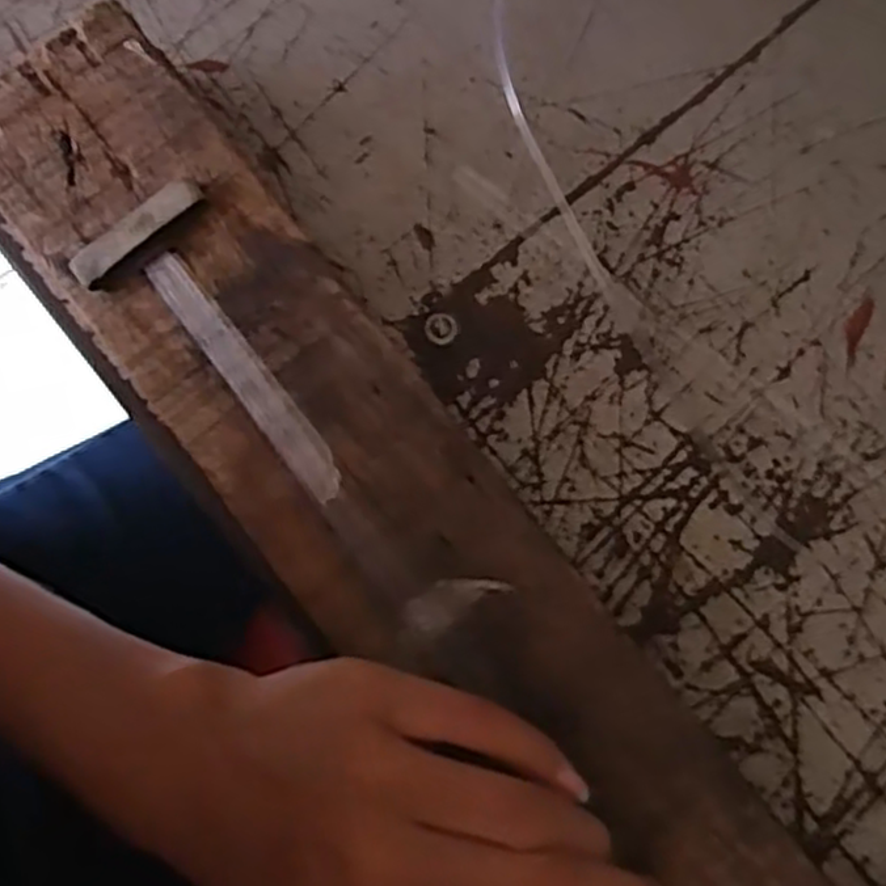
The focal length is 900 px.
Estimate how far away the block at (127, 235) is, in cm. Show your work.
Edges: (74, 280), (196, 184)
Real size: about 4.7 cm
Size in pixels = sqrt((196 - 74)^2 + (280 - 184)^2) = 155 px
Depth = focal length * real size / size in pixels = 900 * 4.7 / 155 = 27.3 cm
